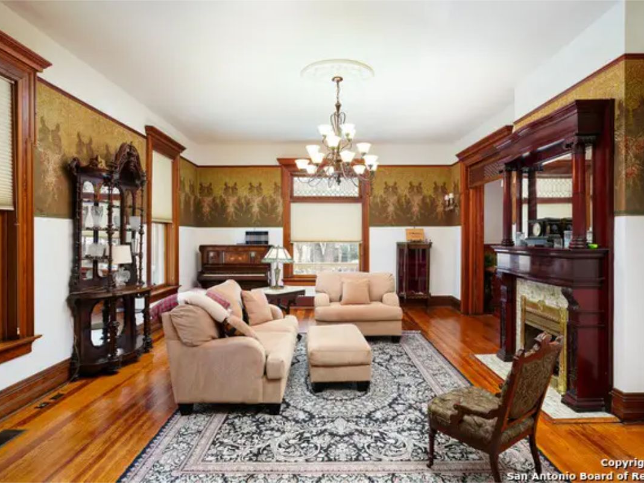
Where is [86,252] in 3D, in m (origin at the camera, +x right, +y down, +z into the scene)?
(-2.38, 0.12, 4.13)

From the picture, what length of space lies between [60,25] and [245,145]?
14.5ft

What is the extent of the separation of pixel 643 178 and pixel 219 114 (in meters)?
5.05

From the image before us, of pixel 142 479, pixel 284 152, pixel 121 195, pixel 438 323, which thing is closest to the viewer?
pixel 142 479

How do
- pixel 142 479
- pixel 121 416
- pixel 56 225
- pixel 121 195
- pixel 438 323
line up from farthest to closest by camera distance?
pixel 438 323 > pixel 121 195 > pixel 56 225 > pixel 121 416 > pixel 142 479

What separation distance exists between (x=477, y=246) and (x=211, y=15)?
5.51 meters

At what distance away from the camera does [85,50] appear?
153 inches

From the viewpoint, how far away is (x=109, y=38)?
3628mm

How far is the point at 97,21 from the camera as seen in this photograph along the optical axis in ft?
11.0

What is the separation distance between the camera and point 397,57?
391 cm

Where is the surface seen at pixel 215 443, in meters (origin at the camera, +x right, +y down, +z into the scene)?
(-0.73, 1.40, 2.81)

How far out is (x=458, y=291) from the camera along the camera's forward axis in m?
7.43

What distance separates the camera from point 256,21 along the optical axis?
3.31m

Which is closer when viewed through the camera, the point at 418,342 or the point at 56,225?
the point at 56,225

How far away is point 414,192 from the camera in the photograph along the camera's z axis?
25.6 ft

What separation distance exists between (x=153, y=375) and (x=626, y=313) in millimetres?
4243

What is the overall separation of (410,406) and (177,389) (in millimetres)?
1886

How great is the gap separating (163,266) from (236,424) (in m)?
3.89

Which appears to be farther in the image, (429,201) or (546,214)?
(429,201)

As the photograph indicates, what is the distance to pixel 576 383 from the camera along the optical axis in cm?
328

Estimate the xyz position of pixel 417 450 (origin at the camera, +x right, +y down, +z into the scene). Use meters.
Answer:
(0.64, 1.39, 2.69)

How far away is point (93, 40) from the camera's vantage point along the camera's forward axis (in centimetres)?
368

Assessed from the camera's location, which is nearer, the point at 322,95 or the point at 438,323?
the point at 322,95
